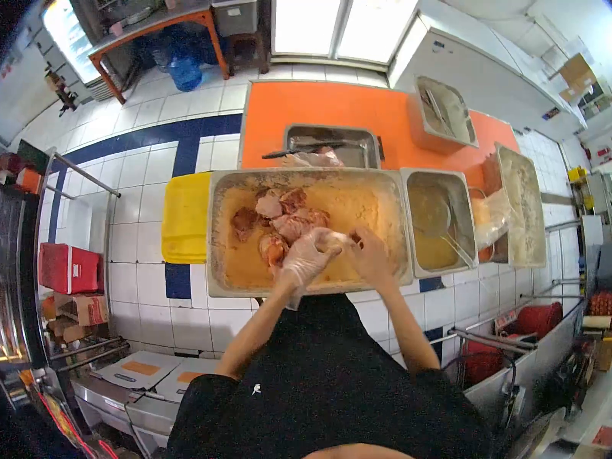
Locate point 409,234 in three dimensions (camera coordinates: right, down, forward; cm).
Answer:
(27.1, 1.2, 57.7)

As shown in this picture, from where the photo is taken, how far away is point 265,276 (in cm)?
67.0

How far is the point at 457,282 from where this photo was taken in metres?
1.525

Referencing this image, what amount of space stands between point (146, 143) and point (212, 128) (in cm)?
60.3

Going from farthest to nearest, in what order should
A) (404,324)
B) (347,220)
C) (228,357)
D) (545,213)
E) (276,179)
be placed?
(545,213)
(347,220)
(276,179)
(404,324)
(228,357)

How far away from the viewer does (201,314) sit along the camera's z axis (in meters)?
1.375

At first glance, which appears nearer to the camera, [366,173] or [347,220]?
[366,173]

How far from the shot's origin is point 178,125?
5.474 ft

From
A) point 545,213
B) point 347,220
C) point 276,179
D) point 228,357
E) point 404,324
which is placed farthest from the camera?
point 545,213

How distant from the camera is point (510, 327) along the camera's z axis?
1361 millimetres

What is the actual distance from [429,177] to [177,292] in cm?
155.4

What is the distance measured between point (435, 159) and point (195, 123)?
5.830 ft

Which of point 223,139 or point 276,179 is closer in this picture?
point 276,179

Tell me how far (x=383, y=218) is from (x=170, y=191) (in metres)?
0.840

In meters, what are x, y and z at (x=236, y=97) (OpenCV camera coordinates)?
(-0.596, -1.077, 1.671)

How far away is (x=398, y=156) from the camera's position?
796 millimetres

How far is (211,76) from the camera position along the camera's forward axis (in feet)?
5.268

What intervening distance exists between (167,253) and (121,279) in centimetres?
96.0

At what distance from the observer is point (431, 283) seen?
4.890 ft

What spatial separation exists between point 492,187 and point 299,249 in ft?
2.875

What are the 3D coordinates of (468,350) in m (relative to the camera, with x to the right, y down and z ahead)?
(1.124, 0.865, 1.209)

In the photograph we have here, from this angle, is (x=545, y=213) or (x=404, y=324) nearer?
(x=404, y=324)

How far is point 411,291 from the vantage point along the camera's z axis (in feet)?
5.070
